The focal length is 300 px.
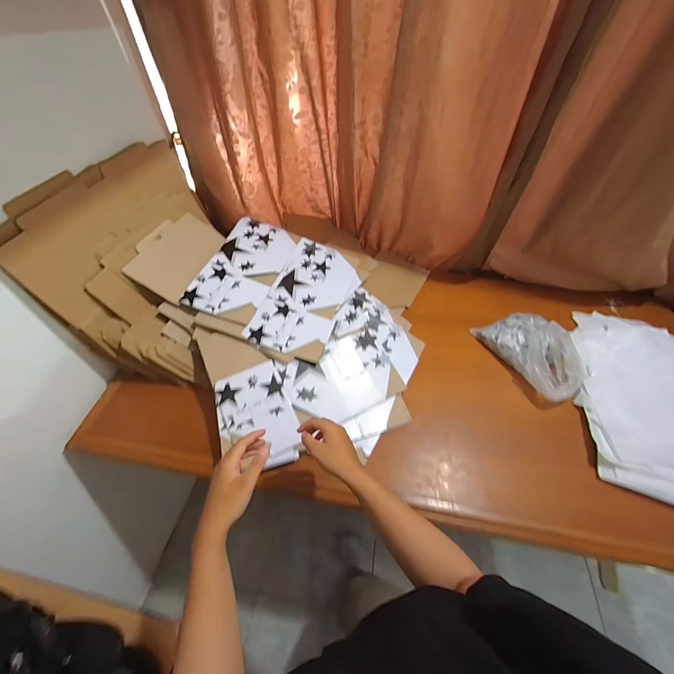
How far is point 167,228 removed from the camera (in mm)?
825

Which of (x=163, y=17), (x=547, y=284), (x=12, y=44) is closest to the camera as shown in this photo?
(x=12, y=44)

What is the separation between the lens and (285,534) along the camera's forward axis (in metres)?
1.224

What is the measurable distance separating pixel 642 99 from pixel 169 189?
1.142 m

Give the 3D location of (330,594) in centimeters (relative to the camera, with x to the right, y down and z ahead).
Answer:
(-2.3, 97.4, 113.9)

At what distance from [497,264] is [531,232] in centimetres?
15.5

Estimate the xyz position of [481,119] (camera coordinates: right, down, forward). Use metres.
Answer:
(0.327, -0.490, 0.681)

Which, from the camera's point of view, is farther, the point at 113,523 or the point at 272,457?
the point at 113,523

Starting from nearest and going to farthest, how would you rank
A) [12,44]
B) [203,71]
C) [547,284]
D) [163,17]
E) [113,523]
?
[12,44], [163,17], [203,71], [113,523], [547,284]

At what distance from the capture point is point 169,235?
2.700 ft

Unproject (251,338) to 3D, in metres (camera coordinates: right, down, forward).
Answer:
(-0.208, 0.005, 0.732)

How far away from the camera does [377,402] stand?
732 mm

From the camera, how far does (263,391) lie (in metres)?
0.690

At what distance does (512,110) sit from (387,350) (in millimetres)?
608

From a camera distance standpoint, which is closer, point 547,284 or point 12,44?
point 12,44

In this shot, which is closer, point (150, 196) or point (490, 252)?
point (150, 196)

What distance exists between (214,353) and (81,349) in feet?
1.045

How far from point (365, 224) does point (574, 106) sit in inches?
23.00

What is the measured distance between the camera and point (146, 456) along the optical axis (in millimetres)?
660

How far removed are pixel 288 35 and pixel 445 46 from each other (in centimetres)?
34.4

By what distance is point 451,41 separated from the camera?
583 millimetres

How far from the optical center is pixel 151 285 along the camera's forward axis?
753mm

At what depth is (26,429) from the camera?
64.4 centimetres
